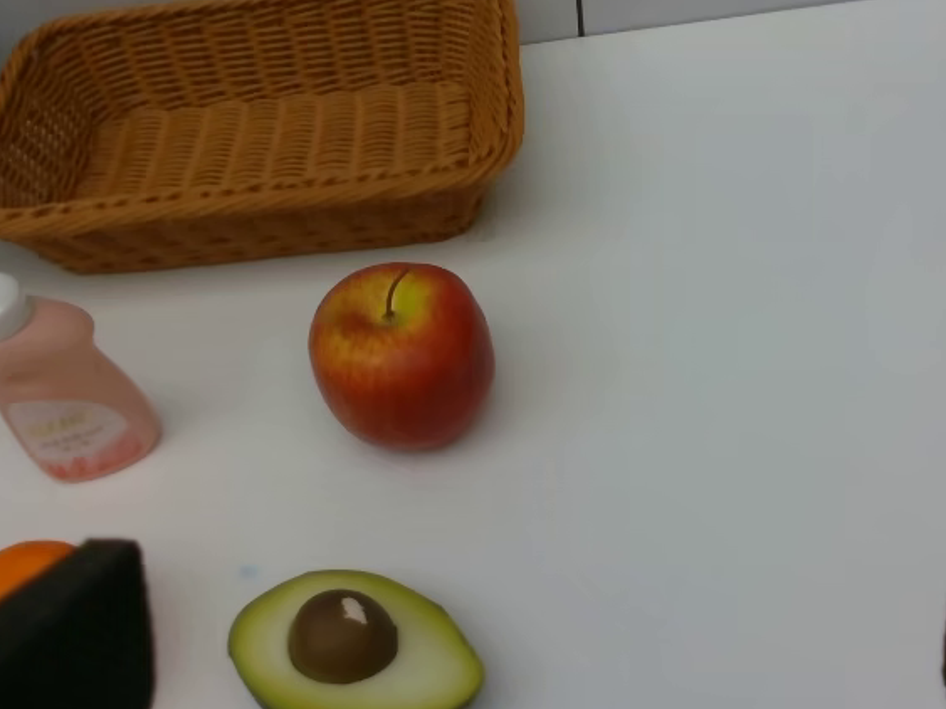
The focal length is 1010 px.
| move to the avocado in tool frame | 69 millimeters left, 162 millimeters down, 184 millimeters forward |
| tool tip to the red apple | 295 millimeters |
